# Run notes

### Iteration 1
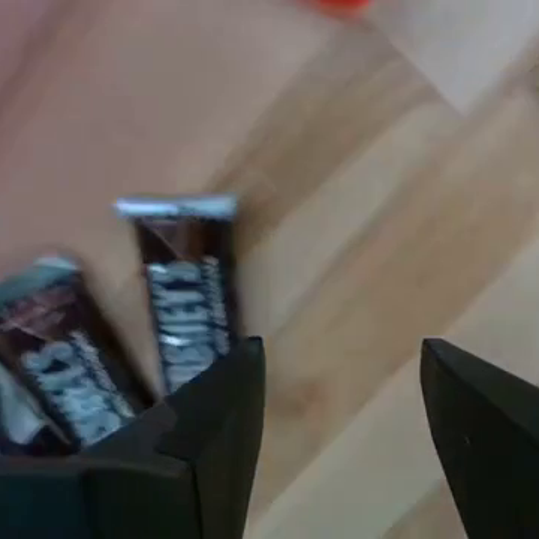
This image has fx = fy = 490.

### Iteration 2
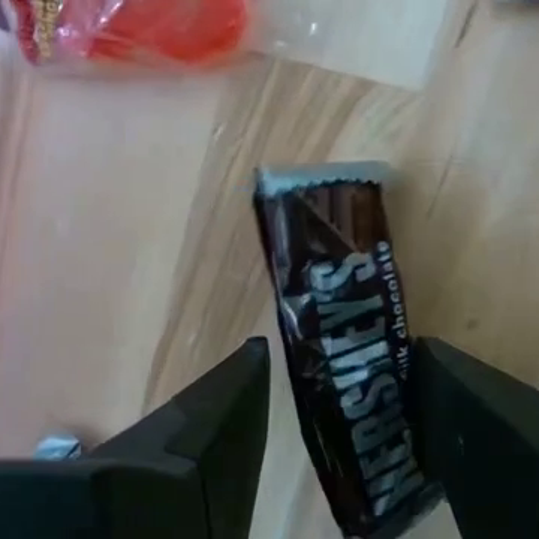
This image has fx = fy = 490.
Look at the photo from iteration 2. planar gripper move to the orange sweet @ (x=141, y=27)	4.6 cm to the left, then 7.0 cm up

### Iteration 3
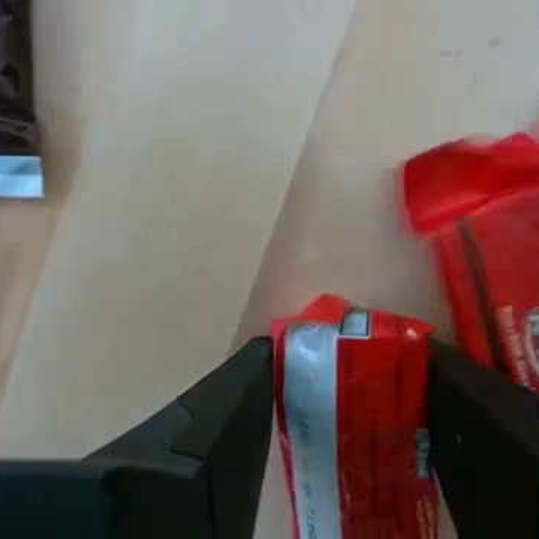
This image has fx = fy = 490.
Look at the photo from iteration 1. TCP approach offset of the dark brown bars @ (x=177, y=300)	3.2 cm
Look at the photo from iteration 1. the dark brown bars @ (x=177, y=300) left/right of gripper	left
